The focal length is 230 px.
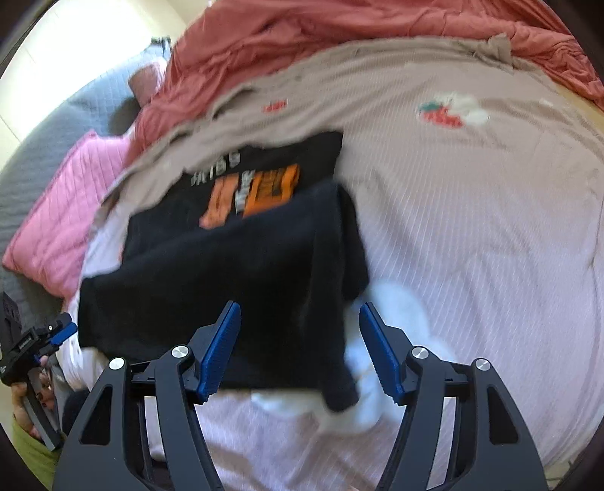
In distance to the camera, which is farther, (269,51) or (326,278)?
(269,51)

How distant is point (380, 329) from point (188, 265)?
0.504ft

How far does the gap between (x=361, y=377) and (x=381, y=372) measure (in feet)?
0.170

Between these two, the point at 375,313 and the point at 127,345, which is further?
the point at 127,345

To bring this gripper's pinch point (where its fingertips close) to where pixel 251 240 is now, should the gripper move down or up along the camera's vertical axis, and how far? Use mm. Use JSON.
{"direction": "up", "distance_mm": 42}

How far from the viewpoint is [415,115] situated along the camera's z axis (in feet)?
0.724

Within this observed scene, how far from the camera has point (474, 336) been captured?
102 millimetres

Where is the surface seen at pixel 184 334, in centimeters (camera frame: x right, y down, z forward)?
(-10.0, 7.5, 17.3)

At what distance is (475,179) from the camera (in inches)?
5.95

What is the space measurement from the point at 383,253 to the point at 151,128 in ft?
2.605

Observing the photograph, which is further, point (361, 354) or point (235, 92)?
point (235, 92)

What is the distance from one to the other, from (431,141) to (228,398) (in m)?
0.300

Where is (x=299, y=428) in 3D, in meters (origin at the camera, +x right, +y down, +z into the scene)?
(0.000, 0.119, 0.119)

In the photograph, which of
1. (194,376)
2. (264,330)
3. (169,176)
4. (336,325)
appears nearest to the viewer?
(194,376)

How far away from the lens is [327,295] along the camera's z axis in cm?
12.9

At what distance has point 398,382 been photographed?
6.4 centimetres

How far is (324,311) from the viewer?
0.128 meters

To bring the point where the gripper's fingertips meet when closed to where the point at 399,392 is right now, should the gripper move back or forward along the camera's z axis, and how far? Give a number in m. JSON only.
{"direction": "back", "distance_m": 0.069}

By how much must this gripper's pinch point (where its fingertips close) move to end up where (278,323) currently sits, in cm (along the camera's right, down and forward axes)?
(-1.6, 1.5, 2.2)

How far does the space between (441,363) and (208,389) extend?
8.2cm

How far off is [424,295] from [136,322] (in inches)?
10.35

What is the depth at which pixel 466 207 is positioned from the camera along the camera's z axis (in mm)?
145

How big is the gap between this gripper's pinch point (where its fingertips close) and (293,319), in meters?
0.022

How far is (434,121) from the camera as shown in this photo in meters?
0.202

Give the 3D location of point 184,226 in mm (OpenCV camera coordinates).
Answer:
(-142, -28, 260)

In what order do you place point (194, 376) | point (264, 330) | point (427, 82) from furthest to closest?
1. point (427, 82)
2. point (264, 330)
3. point (194, 376)

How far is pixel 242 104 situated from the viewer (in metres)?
0.443
